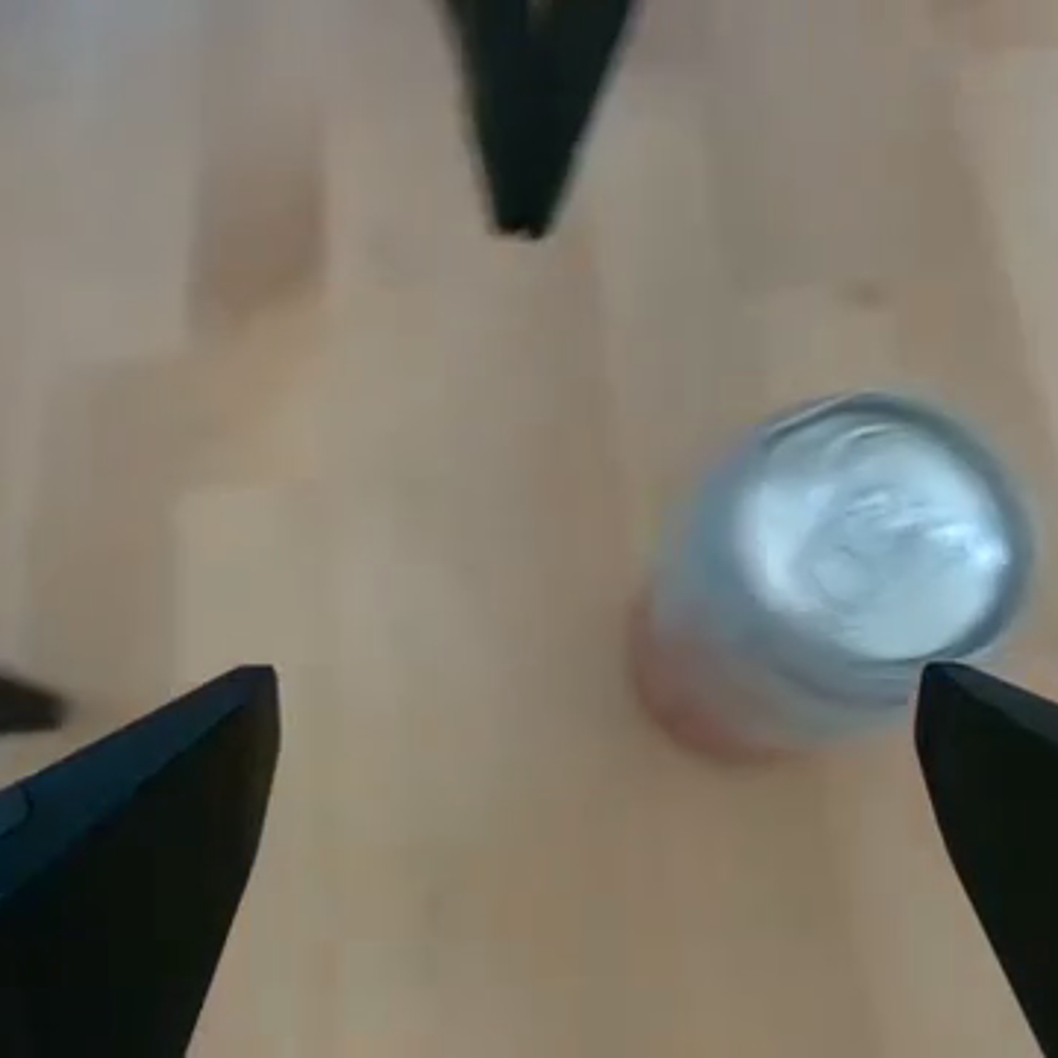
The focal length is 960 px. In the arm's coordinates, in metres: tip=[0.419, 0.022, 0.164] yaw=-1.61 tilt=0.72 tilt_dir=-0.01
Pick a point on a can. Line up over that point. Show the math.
Can: pixel (847, 562)
Spot straight below the gripper: (546, 824)
Error right in the image ≈ 0.050 m
Error up in the image ≈ 0.034 m
Image right, in the arm's axes = (cos(yaw), sin(yaw)) = (cos(-1.61), sin(-1.61)) = (-0.039, -0.999)
Image up, in the arm's axes = (-sin(yaw), cos(yaw)) = (0.999, -0.039)
Move = error right × image right + error up × image up = 0.050 × (-0.039, -0.999) + 0.034 × (0.999, -0.039) = (0.032, -0.051) m
Target = tip + move = (0.419, 0.022) + (0.032, -0.051) = (0.451, -0.029) m
Length of the move = √(0.032² + (-0.051)²) = 0.060 m
Lined up before moving (within 0.02 m)? 0.060 ≥ 0.02, so no
